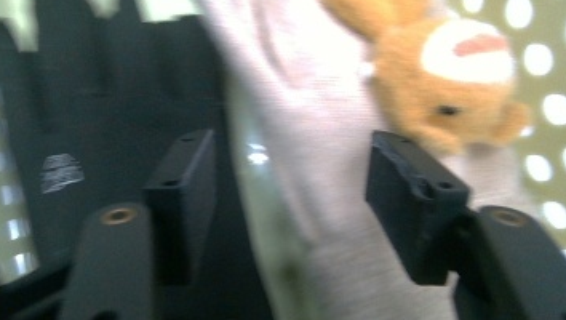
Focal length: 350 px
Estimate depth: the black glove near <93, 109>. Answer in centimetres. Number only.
14.4
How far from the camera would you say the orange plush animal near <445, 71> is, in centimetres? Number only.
11.3
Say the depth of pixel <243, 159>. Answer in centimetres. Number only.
14.9
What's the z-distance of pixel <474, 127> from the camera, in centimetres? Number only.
10.8
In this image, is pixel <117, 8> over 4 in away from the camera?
yes
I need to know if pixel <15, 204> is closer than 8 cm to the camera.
no
